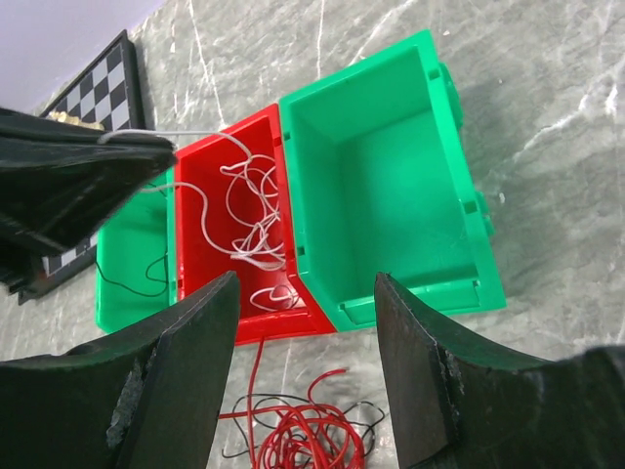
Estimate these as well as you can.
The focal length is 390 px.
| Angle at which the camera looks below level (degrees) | 57 |
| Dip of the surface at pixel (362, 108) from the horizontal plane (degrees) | 89 |
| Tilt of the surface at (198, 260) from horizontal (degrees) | 86 |
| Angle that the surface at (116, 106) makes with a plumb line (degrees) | 89 |
